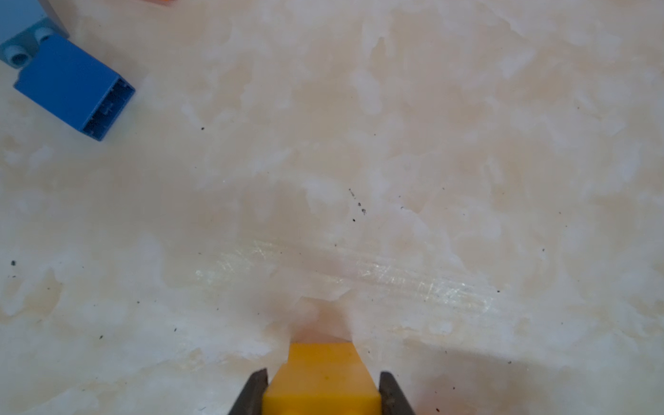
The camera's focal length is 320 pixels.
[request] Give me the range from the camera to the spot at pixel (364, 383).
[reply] 9.3 centimetres
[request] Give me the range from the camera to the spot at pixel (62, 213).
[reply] 15.5 centimetres
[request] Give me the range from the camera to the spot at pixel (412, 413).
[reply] 7.7 centimetres
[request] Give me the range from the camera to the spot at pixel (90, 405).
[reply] 14.8 centimetres
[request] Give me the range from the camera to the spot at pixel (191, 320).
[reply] 15.5 centimetres
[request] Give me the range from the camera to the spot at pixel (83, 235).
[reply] 15.4 centimetres
